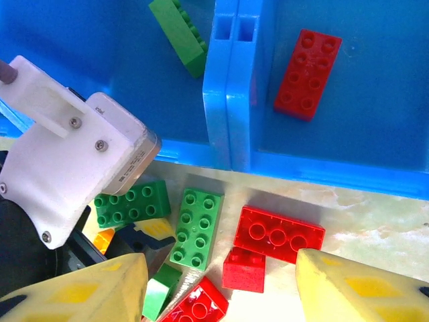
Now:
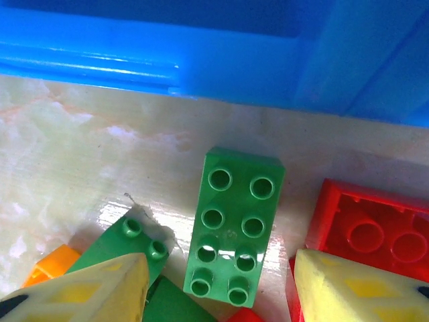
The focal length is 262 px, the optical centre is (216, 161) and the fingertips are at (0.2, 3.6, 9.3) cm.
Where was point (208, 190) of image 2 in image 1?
[185, 204]
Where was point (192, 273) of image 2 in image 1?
[174, 248]
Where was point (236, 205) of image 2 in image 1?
[196, 212]
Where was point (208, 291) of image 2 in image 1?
[181, 258]
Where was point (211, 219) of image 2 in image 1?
[185, 219]
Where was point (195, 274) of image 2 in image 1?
[175, 249]
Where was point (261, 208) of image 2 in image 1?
[208, 214]
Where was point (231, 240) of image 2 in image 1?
[194, 231]
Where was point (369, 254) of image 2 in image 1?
[260, 241]
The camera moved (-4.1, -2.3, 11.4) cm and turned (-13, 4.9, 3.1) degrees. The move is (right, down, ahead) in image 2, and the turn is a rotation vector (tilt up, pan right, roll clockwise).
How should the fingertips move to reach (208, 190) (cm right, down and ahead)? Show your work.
Same point in image 1: (185, 204)
Lens distortion: small
Without the rotation = (185, 204) rotated by (13, -4.9, -3.1) degrees = (163, 147)
Shift in x = 163 - 208 = -45 px
Pixels from centre = 163 - 216 = -53 px
Depth = (focal length · move right - pixels from centre · move ahead) / shift = (262 · (-4.1) - (-53) · 11.4) / (-45) = (-1074.2 - (-604.2)) / (-45) = -470 / (-45) = 10.4 cm
Right of the camera = (x - centre x) · depth / focal length = (208 - 216) · 10.4 / 262 = -0.3 cm
Down from the camera = (y - centre y) · depth / focal length = (190 - 161) · 10.4 / 262 = 1.2 cm
From the fingertips = (right, down, depth) - fingertips = (-0.3, 1.2, 10.4) - (0.2, 3.6, 9.3) = (-0.5, -2.4, 1.1) cm
Between the fingers? no
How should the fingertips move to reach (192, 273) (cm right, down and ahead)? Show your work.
Same point in image 1: (174, 248)
Lens distortion: small
Without the rotation = (174, 248) rotated by (13, -4.9, -3.1) degrees = (156, 189)
Shift in y = 189 - 273 = -84 px
Pixels from centre = 189 - 161 = 28 px
Depth = (focal length · move down - pixels from centre · move ahead) / shift = (262 · (-2.3) - 28 · 11.4) / (-84) = (-602.6 - 319.2) / (-84) = -921.8 / (-84) = 11.0 cm
Right of the camera = (x - centre x) · depth / focal length = (192 - 216) · 11.0 / 262 = -1.0 cm
Down from the camera = (y - centre y) · depth / focal length = (273 - 161) · 11.0 / 262 = 4.7 cm
From the fingertips = (right, down, depth) - fingertips = (-1.0, 4.7, 11.0) - (0.2, 3.6, 9.3) = (-1.2, 1.1, 1.7) cm
Between the fingers? maybe
